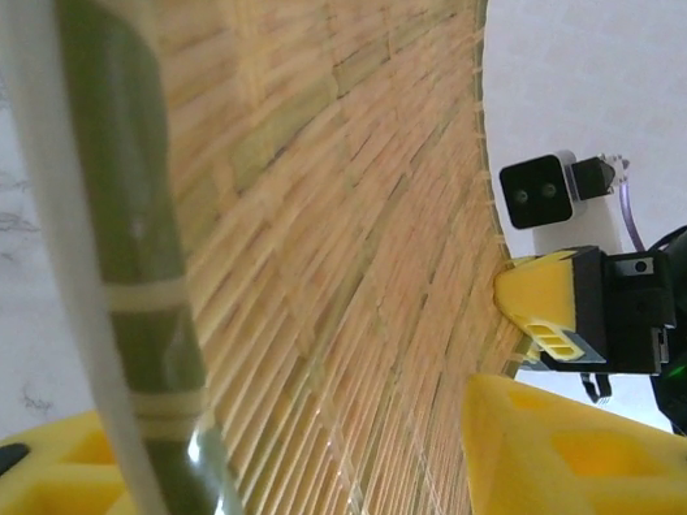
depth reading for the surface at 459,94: 19.8 centimeters
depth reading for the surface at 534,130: 66.7 centimeters
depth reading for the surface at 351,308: 11.1 centimeters
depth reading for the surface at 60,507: 6.3 centimeters
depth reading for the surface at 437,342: 16.6 centimeters
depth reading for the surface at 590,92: 63.0 centimeters
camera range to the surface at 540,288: 23.3 centimeters
